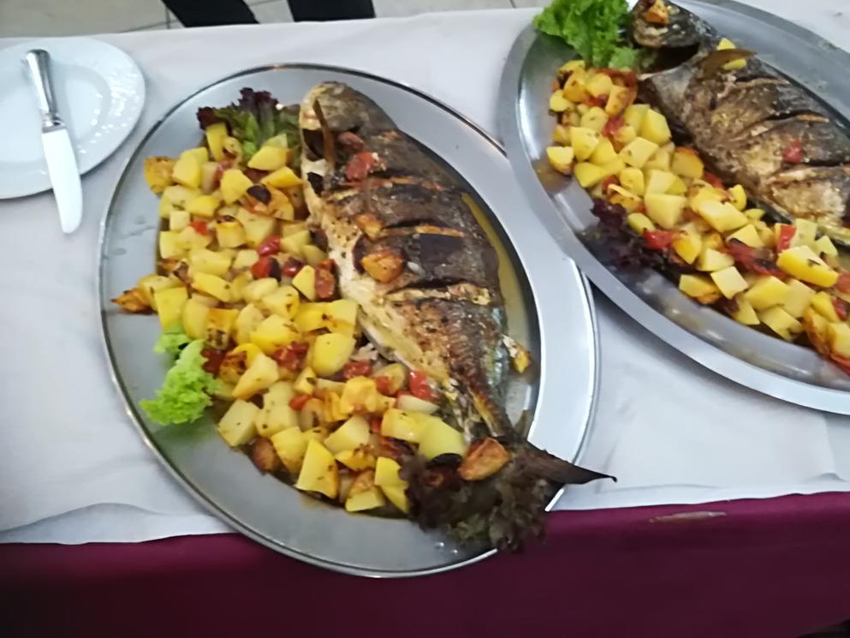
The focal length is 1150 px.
[request] Depth reading at the diced potato at (x=806, y=266)? (Unit: cm) Leave out the unit.
[reply] 117
[request] bigger one? the diced potato at (x=806, y=266) vs the table knife
[reply] table knife
[request] how far away is the table knife at (x=56, y=144) from the diced potato at (x=806, y=266)
(Unit: cm) Leave out the unit.
[reply] 78
[request] I'd like to know the width of the diced potato at (x=806, y=266). (Unit: cm) Leave out the unit.
[reply] 3
